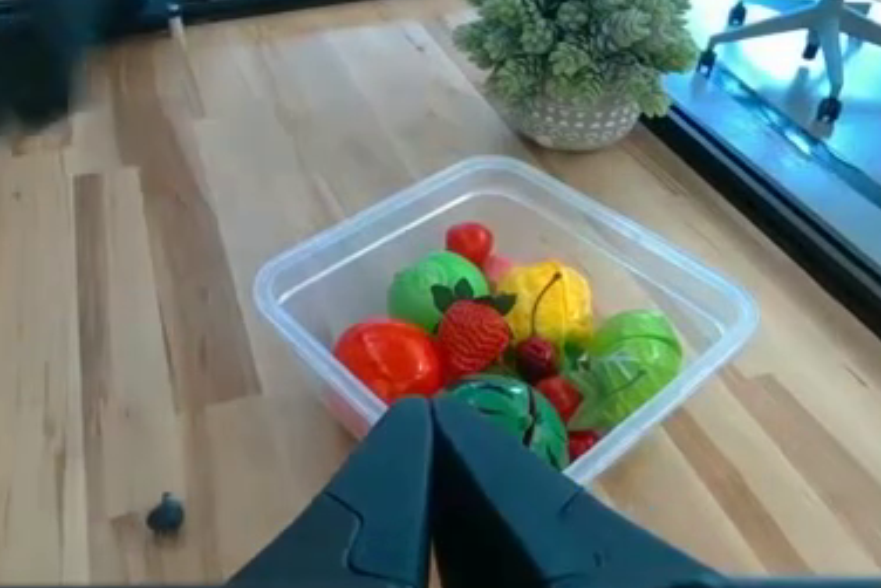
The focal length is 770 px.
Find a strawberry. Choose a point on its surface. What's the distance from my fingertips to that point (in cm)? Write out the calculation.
Where the fingertips would meet: at (432, 429), depth ~ 10.9 cm
Strawberry: at (472, 333), depth ~ 35.7 cm
Forward = object depth - fingertip depth = 35.7 - 10.9 = 24.8 cm
Right of the fingertips ~ 4.3 cm
Down from the fingertips ~ -0.2 cm
Straight-line distance = sqrt(forward**2 + right**2 + down**2) = sqrt(24.8**2 + 4.3**2 + (-0.2)**2) = 25.2 cm
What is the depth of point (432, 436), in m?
0.090
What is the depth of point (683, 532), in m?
0.323
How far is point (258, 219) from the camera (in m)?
0.488
